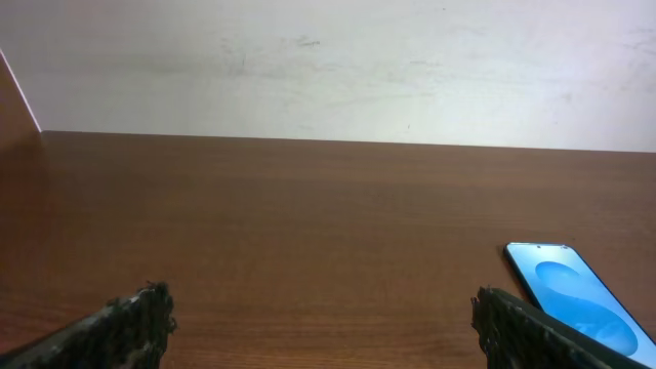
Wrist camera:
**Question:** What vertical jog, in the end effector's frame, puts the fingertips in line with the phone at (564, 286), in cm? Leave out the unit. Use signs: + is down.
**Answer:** 15.4

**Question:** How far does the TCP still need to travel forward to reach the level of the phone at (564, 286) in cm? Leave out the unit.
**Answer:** 17.1

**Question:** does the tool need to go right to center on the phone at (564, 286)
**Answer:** yes

